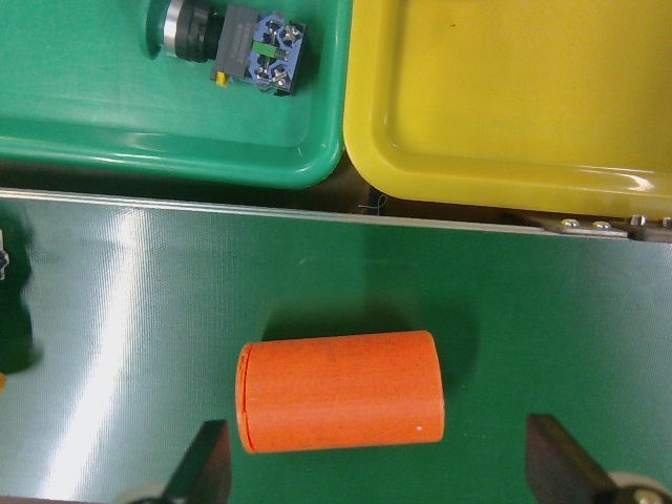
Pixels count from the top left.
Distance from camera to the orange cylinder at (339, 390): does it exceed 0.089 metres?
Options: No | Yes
Yes
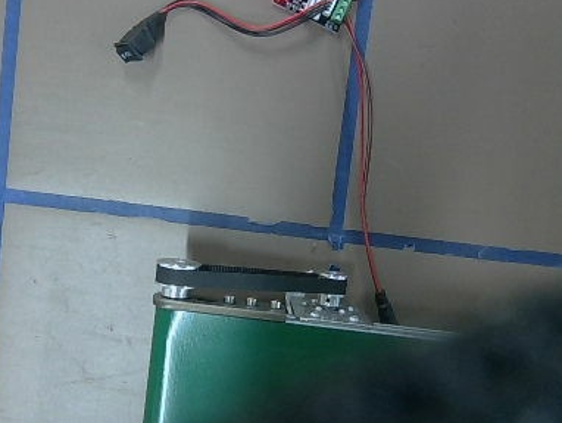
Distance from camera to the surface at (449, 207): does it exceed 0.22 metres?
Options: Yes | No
Yes
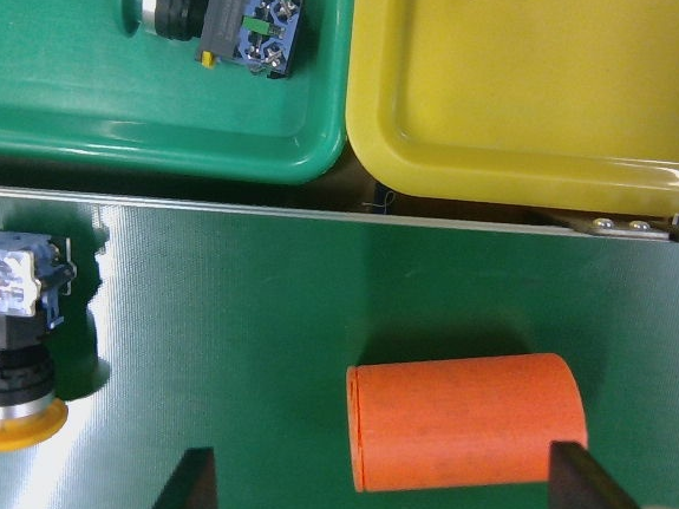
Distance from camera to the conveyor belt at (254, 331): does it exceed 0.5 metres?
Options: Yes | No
No
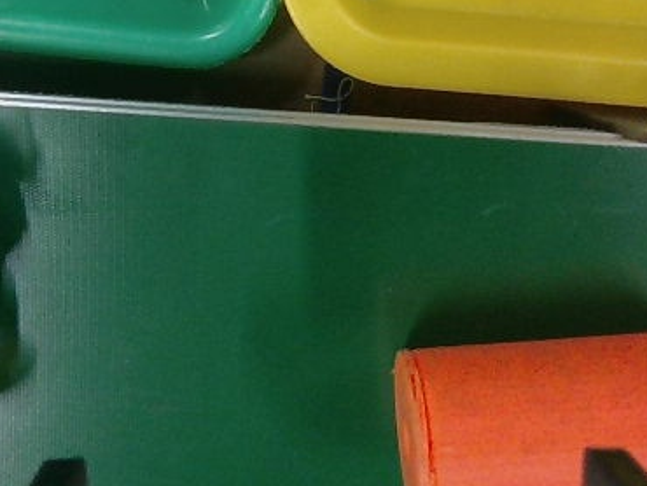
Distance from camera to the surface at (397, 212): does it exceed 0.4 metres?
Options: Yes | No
No
